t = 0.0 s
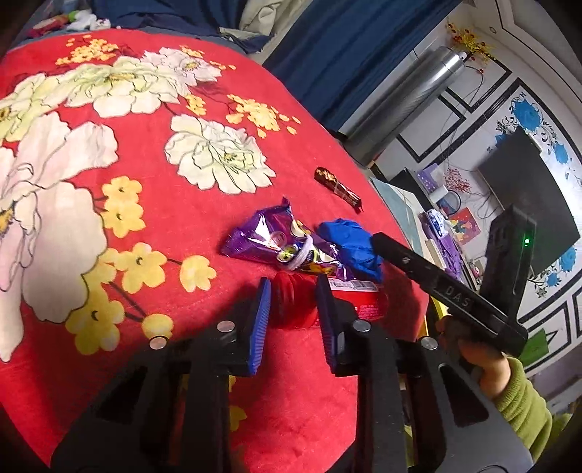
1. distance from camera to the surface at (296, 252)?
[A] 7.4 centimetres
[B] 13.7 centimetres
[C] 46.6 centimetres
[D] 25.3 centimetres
B
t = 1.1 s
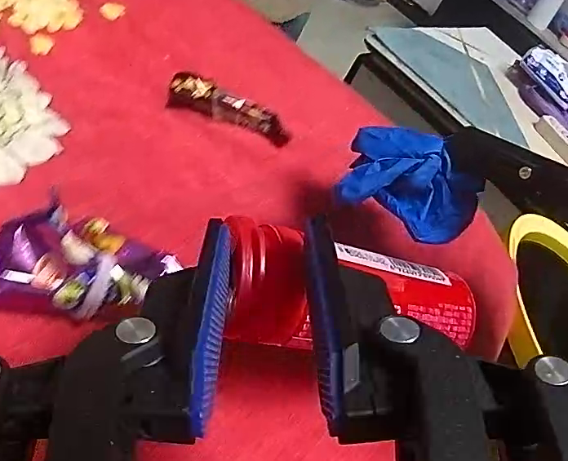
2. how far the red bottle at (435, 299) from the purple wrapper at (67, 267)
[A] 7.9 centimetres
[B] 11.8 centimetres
B
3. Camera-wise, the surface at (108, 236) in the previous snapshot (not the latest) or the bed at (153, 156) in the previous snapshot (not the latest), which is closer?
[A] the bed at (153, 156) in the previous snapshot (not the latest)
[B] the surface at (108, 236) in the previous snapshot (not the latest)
B
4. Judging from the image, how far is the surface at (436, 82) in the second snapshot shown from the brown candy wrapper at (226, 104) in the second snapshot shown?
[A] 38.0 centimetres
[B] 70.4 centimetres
B
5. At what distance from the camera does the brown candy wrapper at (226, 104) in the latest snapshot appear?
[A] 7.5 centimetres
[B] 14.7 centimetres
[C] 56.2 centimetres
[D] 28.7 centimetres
D
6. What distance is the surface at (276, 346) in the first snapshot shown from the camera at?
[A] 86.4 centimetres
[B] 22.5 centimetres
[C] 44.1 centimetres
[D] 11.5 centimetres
D
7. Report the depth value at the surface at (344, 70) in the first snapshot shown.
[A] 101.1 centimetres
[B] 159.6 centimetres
B
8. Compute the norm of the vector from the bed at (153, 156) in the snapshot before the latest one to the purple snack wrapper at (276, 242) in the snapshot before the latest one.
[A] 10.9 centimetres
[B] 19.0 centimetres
A
